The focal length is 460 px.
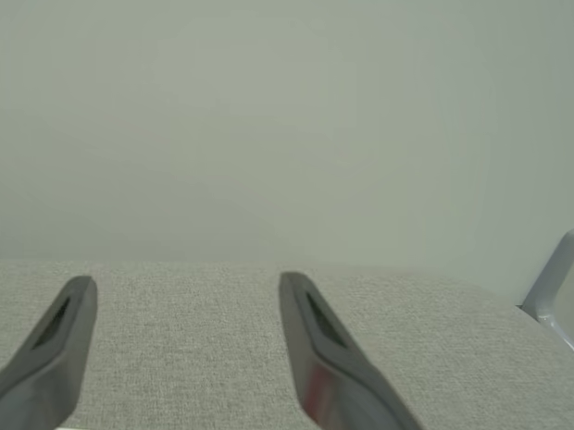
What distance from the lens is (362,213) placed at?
72.1 centimetres

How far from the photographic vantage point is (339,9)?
568mm

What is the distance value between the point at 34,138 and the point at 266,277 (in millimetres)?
365

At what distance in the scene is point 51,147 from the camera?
0.525m

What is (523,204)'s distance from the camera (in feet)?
2.643

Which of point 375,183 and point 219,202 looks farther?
point 375,183

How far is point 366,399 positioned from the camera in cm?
7.7

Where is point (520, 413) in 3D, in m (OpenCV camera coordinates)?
(0.121, 0.106, 0.268)

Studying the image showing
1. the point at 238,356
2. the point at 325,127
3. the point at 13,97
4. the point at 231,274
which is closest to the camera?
the point at 238,356

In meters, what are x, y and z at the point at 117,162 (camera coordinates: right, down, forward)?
(-0.214, -0.070, 0.562)

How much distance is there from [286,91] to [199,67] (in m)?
0.113

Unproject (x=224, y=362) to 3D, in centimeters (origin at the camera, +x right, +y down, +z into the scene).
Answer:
(-3.2, 7.9, 24.1)

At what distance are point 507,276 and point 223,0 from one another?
2.163 ft

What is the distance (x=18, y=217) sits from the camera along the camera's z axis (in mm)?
552

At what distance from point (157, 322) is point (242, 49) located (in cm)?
38.9

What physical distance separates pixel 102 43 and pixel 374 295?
1.290 ft

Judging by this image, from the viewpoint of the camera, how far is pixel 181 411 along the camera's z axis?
0.202 metres

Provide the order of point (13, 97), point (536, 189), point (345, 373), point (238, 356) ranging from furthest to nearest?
point (536, 189) > point (13, 97) > point (238, 356) > point (345, 373)

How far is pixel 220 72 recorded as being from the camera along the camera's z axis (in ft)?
1.817

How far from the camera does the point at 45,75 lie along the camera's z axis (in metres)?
0.488

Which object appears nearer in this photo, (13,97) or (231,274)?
(231,274)

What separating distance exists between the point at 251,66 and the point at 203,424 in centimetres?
45.4

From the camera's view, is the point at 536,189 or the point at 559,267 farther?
the point at 559,267
